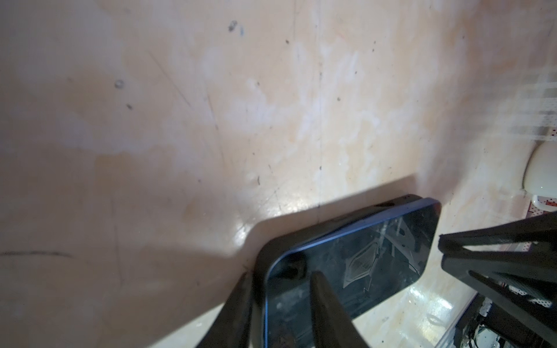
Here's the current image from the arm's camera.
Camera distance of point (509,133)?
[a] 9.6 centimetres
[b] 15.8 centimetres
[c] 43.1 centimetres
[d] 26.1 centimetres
[d]

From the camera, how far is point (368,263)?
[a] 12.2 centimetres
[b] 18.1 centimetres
[a]

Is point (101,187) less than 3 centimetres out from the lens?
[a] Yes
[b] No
[b]

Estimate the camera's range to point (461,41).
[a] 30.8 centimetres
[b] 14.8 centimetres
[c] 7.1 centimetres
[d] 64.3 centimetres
[b]

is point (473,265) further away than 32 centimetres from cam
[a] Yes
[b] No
[b]

